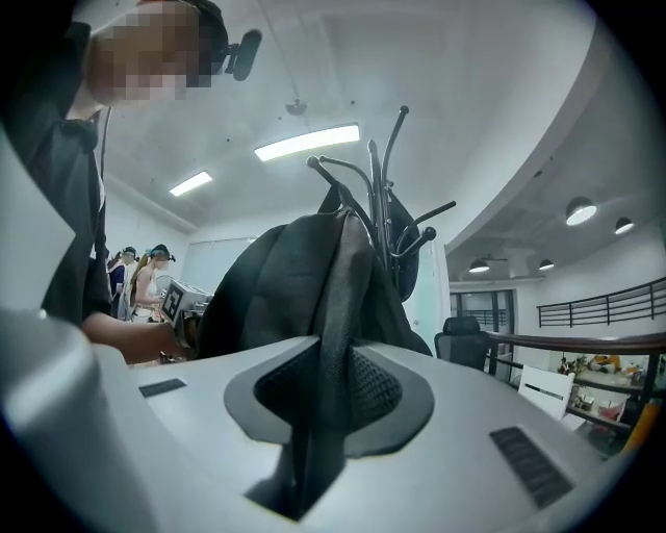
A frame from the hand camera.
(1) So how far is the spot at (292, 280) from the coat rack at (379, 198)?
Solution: 0.30 metres
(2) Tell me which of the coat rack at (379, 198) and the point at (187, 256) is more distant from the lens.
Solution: The point at (187, 256)
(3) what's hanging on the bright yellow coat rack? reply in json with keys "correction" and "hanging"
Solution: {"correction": "the coat rack is dark, not bright yellow", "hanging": "black fabric items"}
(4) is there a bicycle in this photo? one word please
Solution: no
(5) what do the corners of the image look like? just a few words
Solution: dark and rounded off, like a fisheye lens
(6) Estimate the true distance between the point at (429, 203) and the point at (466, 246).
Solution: 1.67 metres
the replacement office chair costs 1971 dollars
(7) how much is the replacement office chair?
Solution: it costs 1971 dollars.
